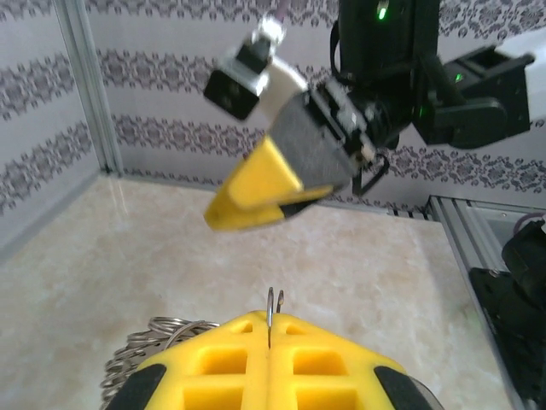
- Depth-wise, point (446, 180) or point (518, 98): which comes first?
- I'd say point (518, 98).
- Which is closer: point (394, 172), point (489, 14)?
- Closer: point (489, 14)
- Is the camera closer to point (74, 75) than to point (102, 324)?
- Nope.
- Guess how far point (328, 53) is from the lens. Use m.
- About 0.591m.
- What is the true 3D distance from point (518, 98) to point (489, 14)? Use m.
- Around 0.374m, point to point.
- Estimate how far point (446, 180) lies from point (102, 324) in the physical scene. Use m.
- It comes to 0.665m.
